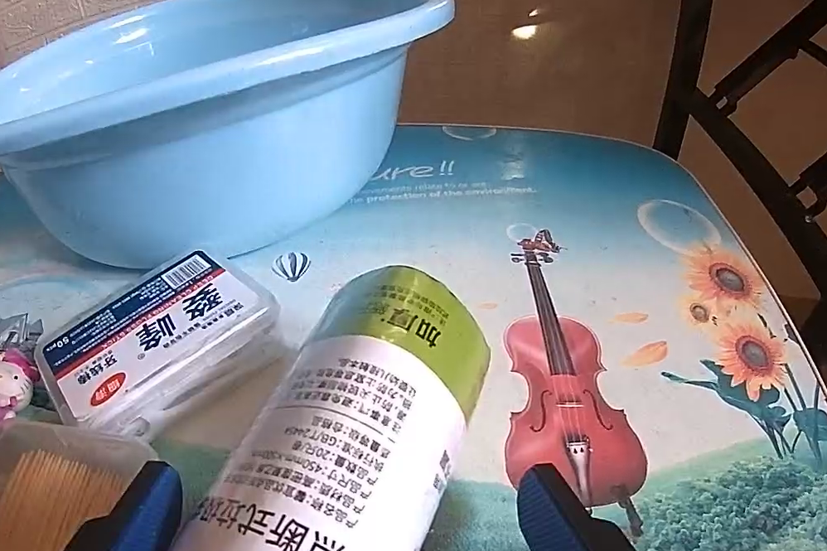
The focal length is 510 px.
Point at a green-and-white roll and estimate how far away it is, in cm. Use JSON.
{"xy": [342, 464], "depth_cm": 9.3}
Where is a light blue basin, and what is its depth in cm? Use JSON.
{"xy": [193, 125], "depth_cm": 14.1}
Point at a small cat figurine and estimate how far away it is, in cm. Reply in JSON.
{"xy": [7, 384], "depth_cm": 15.4}
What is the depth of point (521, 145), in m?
0.28
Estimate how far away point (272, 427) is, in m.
0.10
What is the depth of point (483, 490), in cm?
13.5
